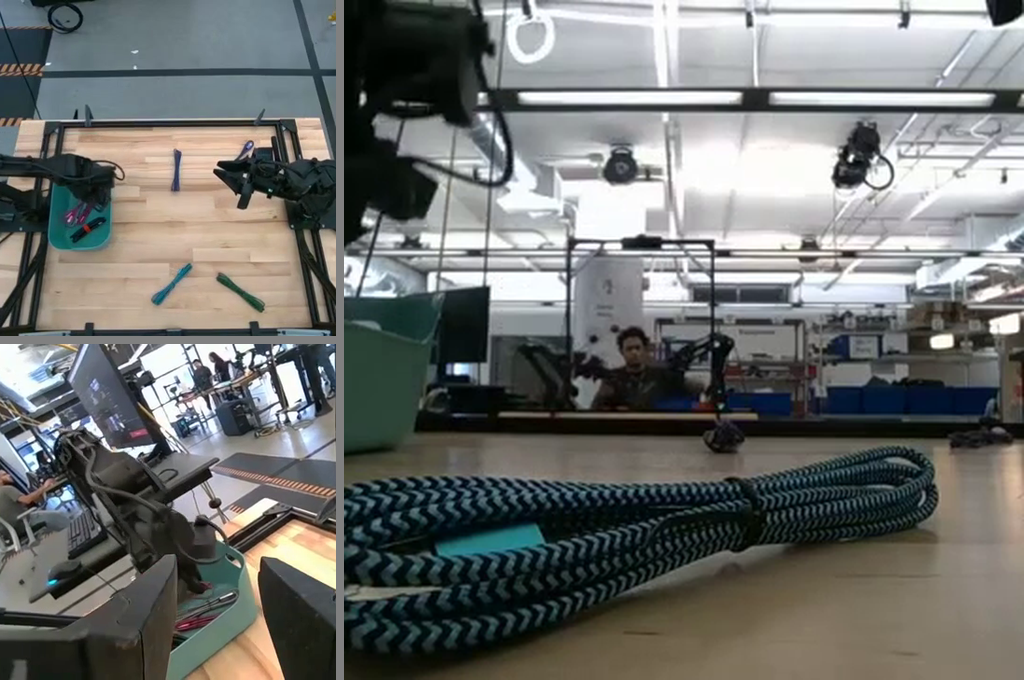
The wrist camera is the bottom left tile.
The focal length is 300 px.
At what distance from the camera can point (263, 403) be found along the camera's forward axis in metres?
5.11

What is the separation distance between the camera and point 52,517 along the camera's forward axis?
3.53 meters

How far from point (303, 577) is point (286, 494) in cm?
286.0

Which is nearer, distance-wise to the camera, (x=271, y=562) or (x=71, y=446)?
(x=271, y=562)

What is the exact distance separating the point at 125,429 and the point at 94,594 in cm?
201.3

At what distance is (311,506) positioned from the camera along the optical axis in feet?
7.74

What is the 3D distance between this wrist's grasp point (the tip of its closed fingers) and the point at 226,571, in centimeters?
54.8

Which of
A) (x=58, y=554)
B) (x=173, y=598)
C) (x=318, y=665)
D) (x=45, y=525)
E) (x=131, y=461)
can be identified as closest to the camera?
(x=318, y=665)

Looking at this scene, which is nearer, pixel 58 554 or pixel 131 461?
pixel 131 461

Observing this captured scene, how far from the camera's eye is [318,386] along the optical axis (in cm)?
423.8

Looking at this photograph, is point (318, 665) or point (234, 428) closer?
point (318, 665)

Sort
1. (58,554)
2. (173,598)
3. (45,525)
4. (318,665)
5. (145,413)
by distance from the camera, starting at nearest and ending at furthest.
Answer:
(318,665) → (173,598) → (145,413) → (58,554) → (45,525)

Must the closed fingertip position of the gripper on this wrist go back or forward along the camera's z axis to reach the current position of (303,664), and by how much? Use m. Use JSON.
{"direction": "back", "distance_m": 0.036}

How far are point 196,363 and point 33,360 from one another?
2.56 metres

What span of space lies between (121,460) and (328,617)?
41.9 centimetres

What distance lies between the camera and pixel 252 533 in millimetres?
772

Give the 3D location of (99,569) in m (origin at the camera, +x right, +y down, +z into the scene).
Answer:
(-0.220, 0.187, 1.003)

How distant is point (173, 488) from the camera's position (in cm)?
102.7

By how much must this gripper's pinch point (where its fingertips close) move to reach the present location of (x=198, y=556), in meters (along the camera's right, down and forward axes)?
(0.027, 0.048, 0.344)

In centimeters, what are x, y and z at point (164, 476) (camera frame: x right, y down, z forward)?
(-0.9, -13.7, 116.5)

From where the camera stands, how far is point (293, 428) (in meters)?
4.30

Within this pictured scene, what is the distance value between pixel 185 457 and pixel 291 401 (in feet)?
14.22

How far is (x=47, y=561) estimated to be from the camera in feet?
3.90

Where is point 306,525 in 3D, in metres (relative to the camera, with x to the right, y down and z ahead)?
(0.339, 0.033, 0.711)

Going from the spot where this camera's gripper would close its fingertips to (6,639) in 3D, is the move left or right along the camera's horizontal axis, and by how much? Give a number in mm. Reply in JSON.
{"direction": "left", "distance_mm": 38}

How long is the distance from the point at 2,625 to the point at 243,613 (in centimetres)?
48.3

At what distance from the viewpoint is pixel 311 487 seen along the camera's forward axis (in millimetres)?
2625
